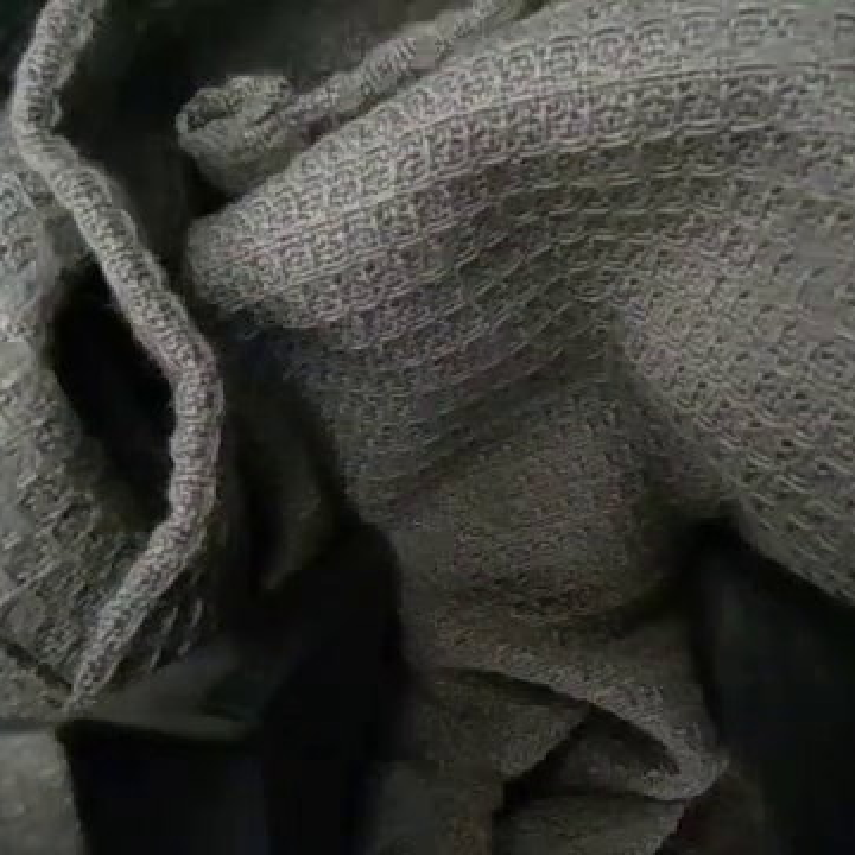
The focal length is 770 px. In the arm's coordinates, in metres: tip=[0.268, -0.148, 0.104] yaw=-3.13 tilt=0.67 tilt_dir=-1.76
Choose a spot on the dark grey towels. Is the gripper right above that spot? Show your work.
Dark grey towels: pixel (597, 357)
Spot straight below the gripper: (531, 569)
Error right in the image ≈ -0.002 m
Error up in the image ≈ 0.017 m
Image right, in the arm's axes = (cos(yaw), sin(yaw)) = (cos(-3.13), sin(-3.13)) = (-1.000, -0.012)
Image up, in the arm's axes = (-sin(yaw), cos(yaw)) = (0.012, -1.000)
Move = error right × image right + error up × image up = -0.002 × (-1.000, -0.012) + 0.017 × (0.012, -1.000) = (0.002, -0.017) m
Target = tip + move = (0.268, -0.148) + (0.002, -0.017) = (0.270, -0.165) m
Distance to move = √(0.002² + (-0.017)²) = 0.017 m
Lined up (within 0.02 m)? 0.017 < 0.02, so yes
